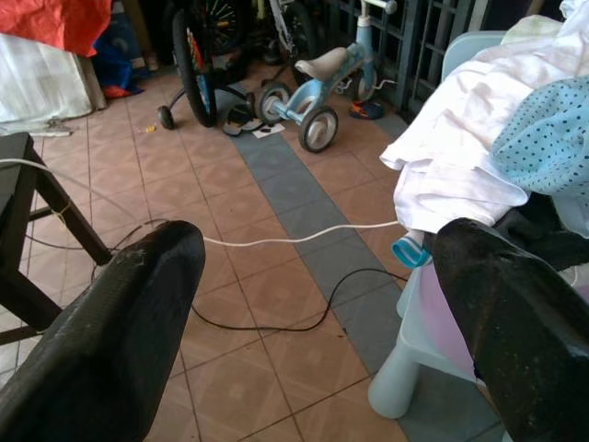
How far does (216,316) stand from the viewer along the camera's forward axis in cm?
95.3

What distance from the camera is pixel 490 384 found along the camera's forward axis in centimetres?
7.7

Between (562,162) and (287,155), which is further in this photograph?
(287,155)

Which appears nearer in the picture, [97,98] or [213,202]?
[213,202]

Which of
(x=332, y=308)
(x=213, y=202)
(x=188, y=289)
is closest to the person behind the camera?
(x=188, y=289)

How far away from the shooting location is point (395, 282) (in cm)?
98.2

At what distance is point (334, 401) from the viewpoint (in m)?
0.809

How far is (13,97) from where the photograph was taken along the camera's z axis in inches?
62.69

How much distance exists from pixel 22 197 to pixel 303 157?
87.2cm

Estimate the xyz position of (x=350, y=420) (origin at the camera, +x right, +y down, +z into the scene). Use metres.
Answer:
(0.110, 0.425, 0.783)

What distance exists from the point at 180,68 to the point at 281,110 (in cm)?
38.5

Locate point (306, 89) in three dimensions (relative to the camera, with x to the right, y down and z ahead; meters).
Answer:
(0.032, -0.477, 1.370)

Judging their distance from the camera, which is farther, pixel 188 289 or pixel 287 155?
pixel 287 155

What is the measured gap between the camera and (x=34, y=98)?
161.4cm

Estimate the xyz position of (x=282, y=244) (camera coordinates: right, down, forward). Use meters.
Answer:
(-0.047, 0.073, 1.091)

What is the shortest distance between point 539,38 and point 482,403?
2.352 feet

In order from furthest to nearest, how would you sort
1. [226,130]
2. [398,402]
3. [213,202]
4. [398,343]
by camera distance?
[226,130] → [213,202] → [398,402] → [398,343]

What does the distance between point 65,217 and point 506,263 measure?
1.075 metres

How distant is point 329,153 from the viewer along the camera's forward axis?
1.361m

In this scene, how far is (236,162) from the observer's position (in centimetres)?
136.8

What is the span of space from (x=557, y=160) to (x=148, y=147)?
1.458m

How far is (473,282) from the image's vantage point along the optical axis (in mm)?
80

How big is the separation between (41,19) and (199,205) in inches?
42.65
